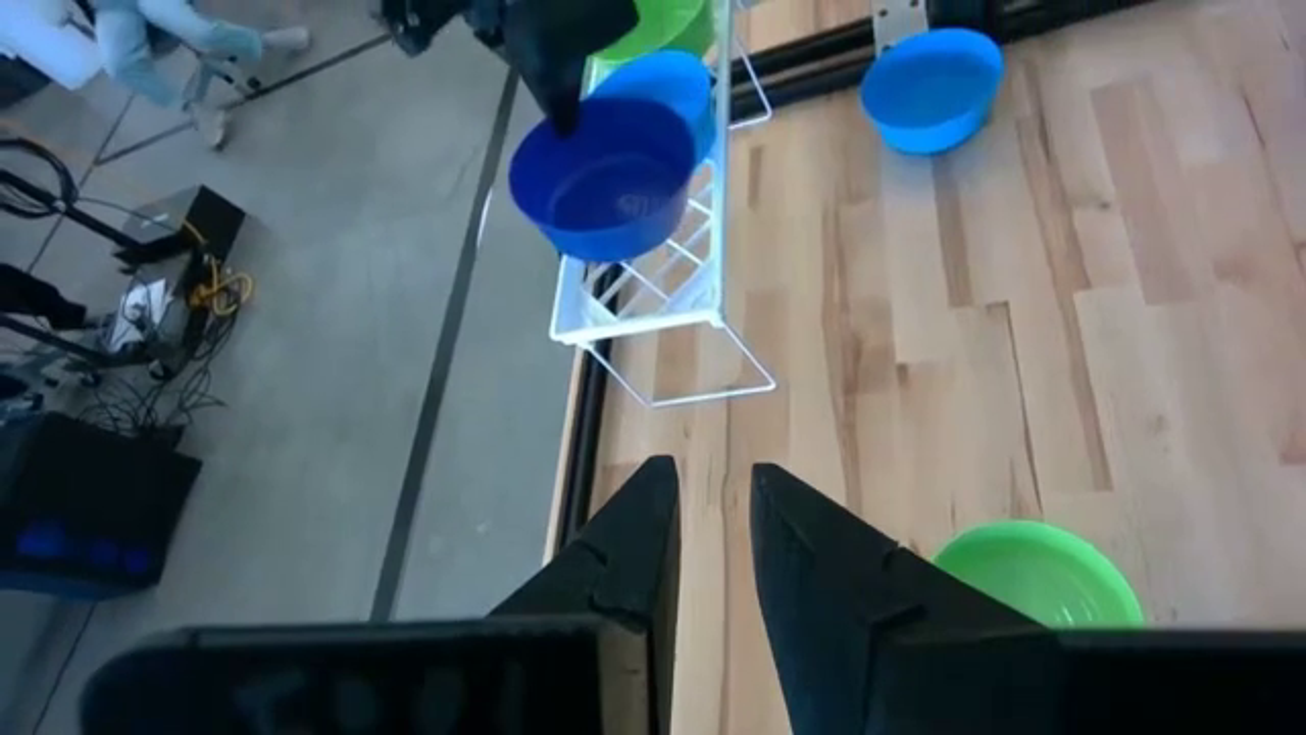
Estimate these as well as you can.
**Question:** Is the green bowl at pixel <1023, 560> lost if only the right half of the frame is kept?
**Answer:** No.

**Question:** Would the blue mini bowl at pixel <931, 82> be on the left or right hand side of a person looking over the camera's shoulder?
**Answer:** Right.

